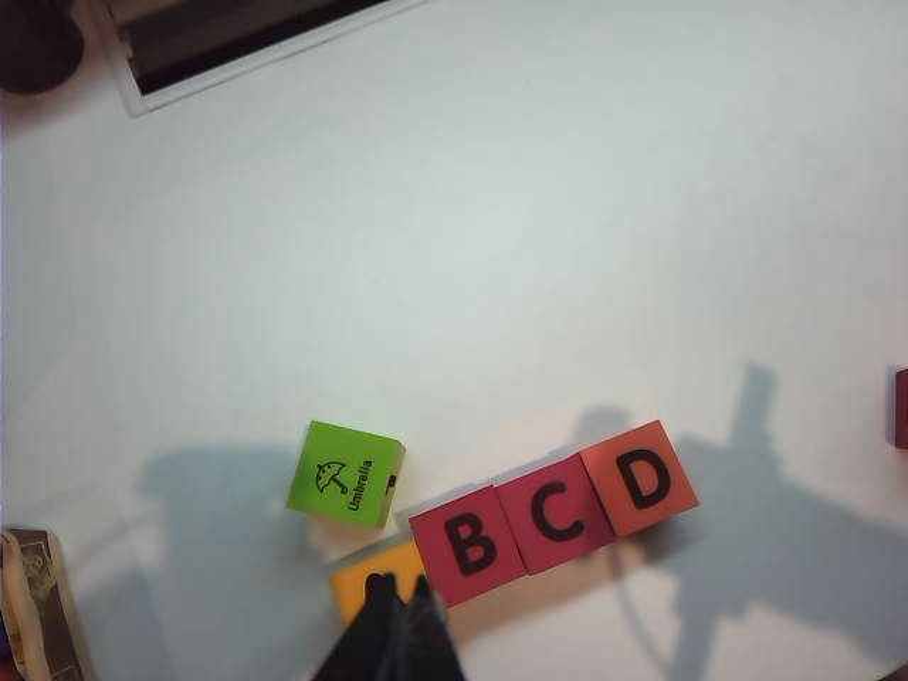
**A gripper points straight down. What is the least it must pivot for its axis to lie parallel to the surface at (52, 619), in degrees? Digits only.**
7

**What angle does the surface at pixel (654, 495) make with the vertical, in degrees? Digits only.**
90

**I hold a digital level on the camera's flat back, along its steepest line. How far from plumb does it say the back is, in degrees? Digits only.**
75

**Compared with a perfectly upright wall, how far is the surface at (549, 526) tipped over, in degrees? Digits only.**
90

